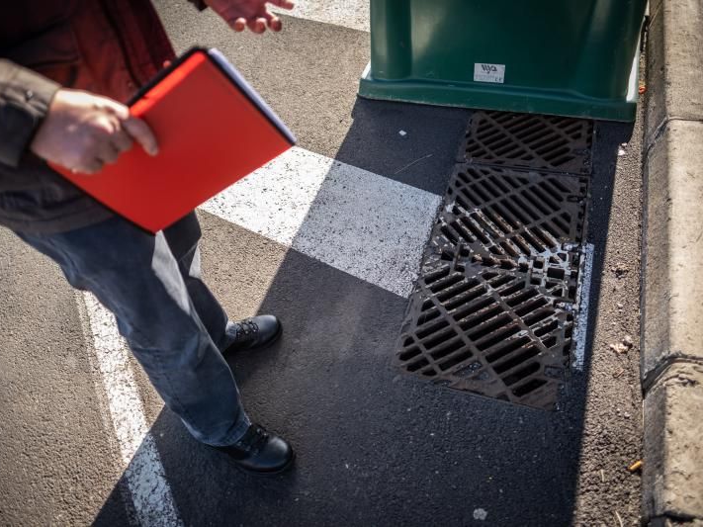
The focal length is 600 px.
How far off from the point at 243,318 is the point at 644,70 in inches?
114

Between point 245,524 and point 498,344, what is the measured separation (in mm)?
1286

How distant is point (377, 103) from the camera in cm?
386

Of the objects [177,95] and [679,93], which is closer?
[177,95]

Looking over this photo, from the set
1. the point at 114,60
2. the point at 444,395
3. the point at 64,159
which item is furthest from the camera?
the point at 444,395

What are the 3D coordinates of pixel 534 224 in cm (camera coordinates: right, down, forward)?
(93, -20, 305)

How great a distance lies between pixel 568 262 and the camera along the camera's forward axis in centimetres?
288

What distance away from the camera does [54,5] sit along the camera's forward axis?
1.33 meters

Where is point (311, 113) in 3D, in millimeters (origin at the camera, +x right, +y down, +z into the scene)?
(-259, -983, 3892)

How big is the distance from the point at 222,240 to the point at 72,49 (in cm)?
192

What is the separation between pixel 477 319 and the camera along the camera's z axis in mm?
2771

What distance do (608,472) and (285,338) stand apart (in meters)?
1.44

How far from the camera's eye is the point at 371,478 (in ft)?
7.56

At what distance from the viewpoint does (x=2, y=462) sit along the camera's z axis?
2570 millimetres

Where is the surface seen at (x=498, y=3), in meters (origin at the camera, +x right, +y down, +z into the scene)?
(0.80, -1.41, 3.24)

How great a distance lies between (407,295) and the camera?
2.87 metres

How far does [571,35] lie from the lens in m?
3.29

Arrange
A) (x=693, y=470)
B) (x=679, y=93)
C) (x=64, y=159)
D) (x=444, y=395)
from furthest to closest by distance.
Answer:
(x=679, y=93) > (x=444, y=395) > (x=693, y=470) > (x=64, y=159)

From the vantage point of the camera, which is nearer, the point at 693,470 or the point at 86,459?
the point at 693,470

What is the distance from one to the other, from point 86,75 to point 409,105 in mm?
2645

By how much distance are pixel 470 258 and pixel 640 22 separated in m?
1.56

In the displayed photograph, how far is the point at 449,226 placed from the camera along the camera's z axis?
311 cm

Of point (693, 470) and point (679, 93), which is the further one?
point (679, 93)
